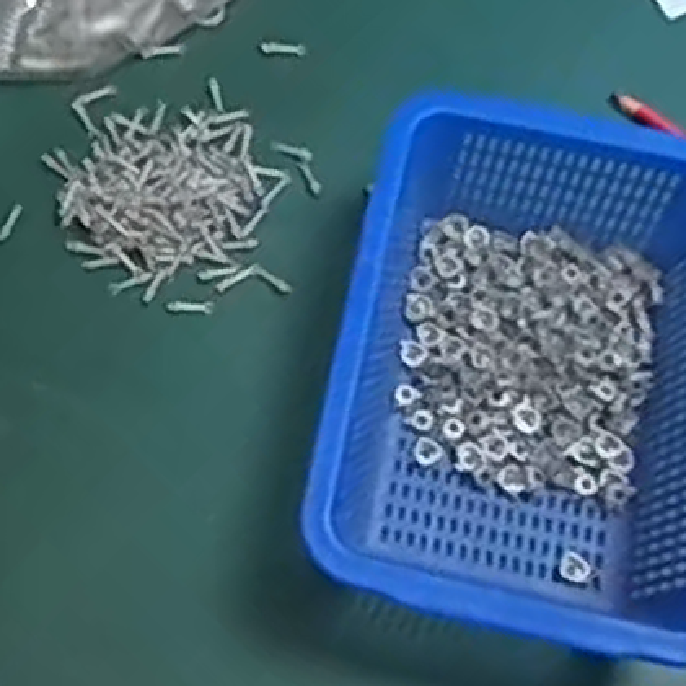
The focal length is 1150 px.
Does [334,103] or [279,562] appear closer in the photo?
[279,562]

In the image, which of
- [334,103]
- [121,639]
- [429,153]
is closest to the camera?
[121,639]

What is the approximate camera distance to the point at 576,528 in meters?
0.603

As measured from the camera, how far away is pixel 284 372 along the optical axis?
0.628 metres

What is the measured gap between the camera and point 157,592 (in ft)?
1.903

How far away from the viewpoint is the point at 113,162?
2.164 ft

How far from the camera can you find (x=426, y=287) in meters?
0.640

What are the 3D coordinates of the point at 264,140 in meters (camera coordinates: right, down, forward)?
(-0.046, -0.120, 0.679)

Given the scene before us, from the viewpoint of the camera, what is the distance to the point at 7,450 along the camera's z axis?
598mm

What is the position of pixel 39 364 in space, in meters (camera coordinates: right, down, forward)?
(-0.166, 0.012, 0.620)

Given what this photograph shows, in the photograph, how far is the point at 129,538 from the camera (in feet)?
1.935

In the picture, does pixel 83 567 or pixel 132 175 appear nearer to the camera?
pixel 83 567

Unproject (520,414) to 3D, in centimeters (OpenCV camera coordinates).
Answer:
(9.2, 3.7, 61.8)

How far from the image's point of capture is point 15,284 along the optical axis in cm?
63.2

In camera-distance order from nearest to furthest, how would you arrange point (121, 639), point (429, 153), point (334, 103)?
point (121, 639) → point (429, 153) → point (334, 103)

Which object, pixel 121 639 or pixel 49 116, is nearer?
pixel 121 639

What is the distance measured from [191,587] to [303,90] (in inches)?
11.93

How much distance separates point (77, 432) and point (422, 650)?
8.27 inches

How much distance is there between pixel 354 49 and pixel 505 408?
25.2cm

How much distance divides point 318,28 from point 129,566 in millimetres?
348

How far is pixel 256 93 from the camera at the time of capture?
690 mm

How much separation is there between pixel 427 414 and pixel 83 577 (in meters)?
0.197
